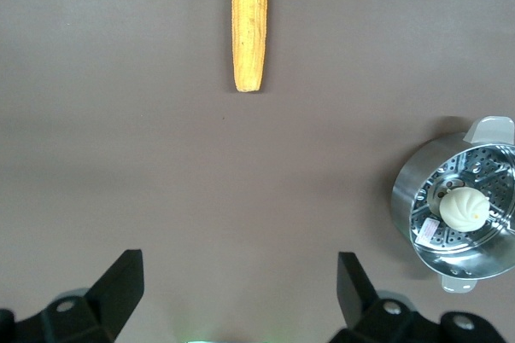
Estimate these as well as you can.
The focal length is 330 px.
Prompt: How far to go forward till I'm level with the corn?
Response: About 0.329 meters

